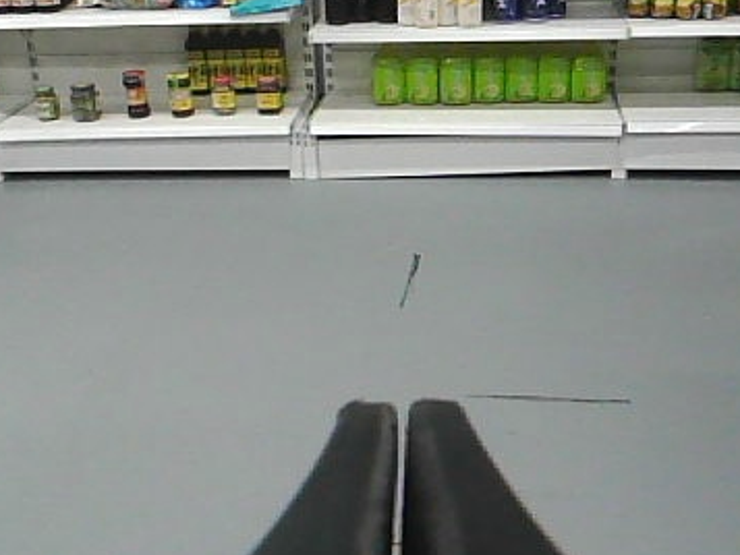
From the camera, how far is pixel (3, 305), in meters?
The camera is 2.344 meters from pixel (3, 305).
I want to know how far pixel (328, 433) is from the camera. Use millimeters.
1821 millimeters or so.
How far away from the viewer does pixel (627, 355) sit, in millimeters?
Approximately 2017 millimeters.
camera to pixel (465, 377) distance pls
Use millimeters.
It's roughly 1972 millimeters from the lens.
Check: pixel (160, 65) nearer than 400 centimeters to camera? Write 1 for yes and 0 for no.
1
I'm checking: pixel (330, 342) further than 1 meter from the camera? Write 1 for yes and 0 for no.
1
